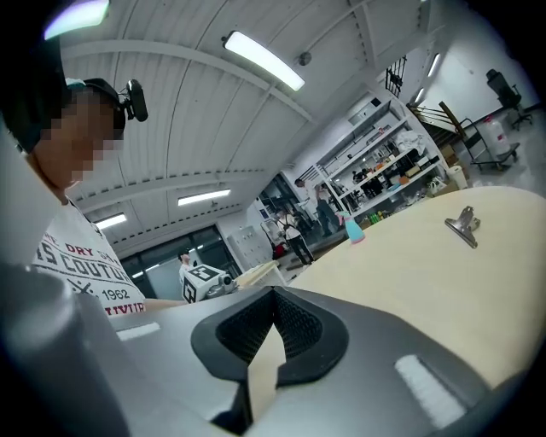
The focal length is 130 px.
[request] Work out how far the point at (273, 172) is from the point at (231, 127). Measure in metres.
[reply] Close to 1.837 metres.
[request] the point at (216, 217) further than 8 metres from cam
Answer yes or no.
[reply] No
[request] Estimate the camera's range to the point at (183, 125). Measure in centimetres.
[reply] Estimated at 125.1 centimetres.
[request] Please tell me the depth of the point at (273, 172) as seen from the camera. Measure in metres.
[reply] It's about 3.451 metres away.
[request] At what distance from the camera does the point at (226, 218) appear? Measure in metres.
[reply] 4.192 metres.
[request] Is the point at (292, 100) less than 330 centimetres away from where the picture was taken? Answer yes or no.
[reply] Yes
